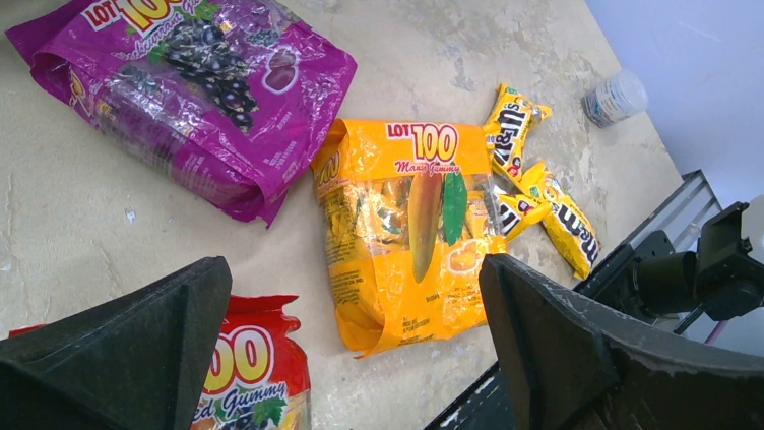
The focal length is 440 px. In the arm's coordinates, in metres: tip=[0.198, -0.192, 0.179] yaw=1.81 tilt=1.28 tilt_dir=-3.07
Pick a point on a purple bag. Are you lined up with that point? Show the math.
Purple bag: pixel (191, 68)
Going straight down, the gripper lands at: (264, 306)
Offset right in the image ≈ -0.060 m
Offset up in the image ≈ 0.141 m
Image right, in the arm's axes = (cos(yaw), sin(yaw)) = (cos(1.81), sin(1.81)) = (-0.237, 0.972)
Image up, in the arm's axes = (-sin(yaw), cos(yaw)) = (-0.972, -0.237)
Move = offset right · image right + offset up · image up = -0.060 · (-0.237, 0.972) + 0.141 · (-0.972, -0.237) = (-0.123, -0.092) m
New position = tip + move = (0.198, -0.192) + (-0.123, -0.092) = (0.075, -0.284) m
Distance to move = √((-0.123)² + (-0.092)²) = 0.154 m
Lined up (within 0.02 m)? 0.154 ≥ 0.02, so no
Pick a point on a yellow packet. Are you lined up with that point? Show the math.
Yellow packet: pixel (400, 171)
Going straight down, the gripper lands at: (264, 306)
Offset right in the image ≈ 0.081 m
Offset up in the image ≈ 0.096 m
Image right, in the arm's axes = (cos(yaw), sin(yaw)) = (cos(1.81), sin(1.81)) = (-0.237, 0.972)
Image up, in the arm's axes = (-sin(yaw), cos(yaw)) = (-0.972, -0.237)
Move = offset right · image right + offset up · image up = 0.081 · (-0.237, 0.972) + 0.096 · (-0.972, -0.237) = (-0.113, 0.056) m
New position = tip + move = (0.198, -0.192) + (-0.113, 0.056) = (0.085, -0.136) m
Distance to move = √((-0.113)² + 0.056²) = 0.126 m
Lined up (within 0.02 m)? 0.126 ≥ 0.02, so no
